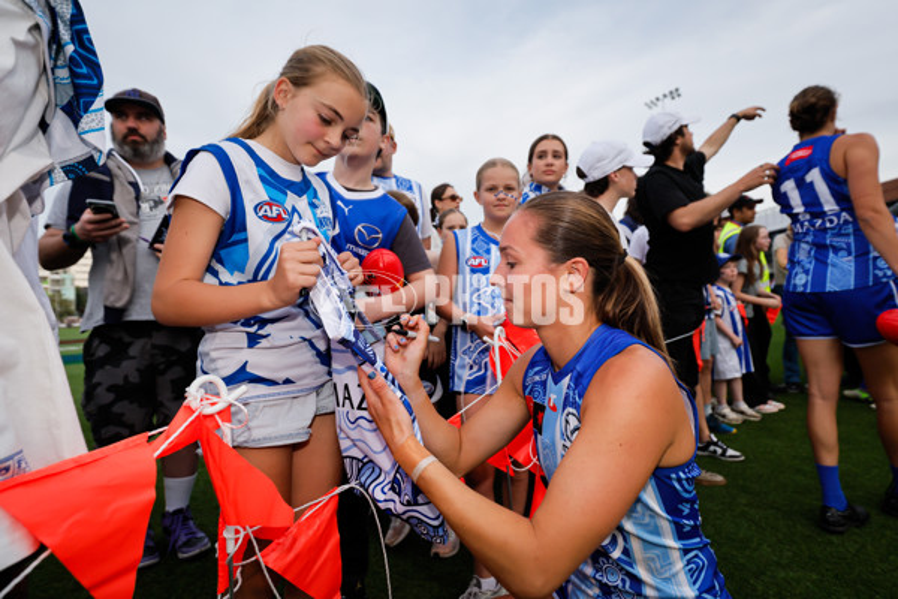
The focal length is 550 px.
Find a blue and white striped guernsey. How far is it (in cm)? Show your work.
Location: (250, 261)
Opposite edges: (244, 141), (271, 396)
Size in the image = √((271 − 244)² + (396 − 141)²) = 256 px
Physical size ≈ 54.0 cm
Distance from the camera = focal length × physical size / size in the image = 550 × 54.0 / 256 = 116.0 cm
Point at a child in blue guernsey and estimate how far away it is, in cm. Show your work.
Location: (731, 346)
Opposite edges: (726, 253), (734, 421)
Size in the image = √((734 − 726)² + (421 − 253)²) = 168 px
Physical size ≈ 102.3 cm
Distance from the camera = focal length × physical size / size in the image = 550 × 102.3 / 168 = 334.9 cm
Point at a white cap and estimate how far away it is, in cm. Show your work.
Location: (609, 159)
Opposite edges: (576, 163), (650, 156)
Size in the image = √((650 − 576)² + (163 − 156)²) = 74 px
Physical size ≈ 29.2 cm
Distance from the camera = focal length × physical size / size in the image = 550 × 29.2 / 74 = 217.0 cm
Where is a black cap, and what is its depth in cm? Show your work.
Location: (136, 99)
Opposite edges: (110, 98), (160, 105)
Size in the image = √((160 − 110)² + (105 − 98)²) = 50 px
Physical size ≈ 18.1 cm
Distance from the camera = focal length × physical size / size in the image = 550 × 18.1 / 50 = 199.1 cm
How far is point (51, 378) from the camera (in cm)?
88.3
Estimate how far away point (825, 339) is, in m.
1.854
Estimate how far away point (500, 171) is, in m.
2.093
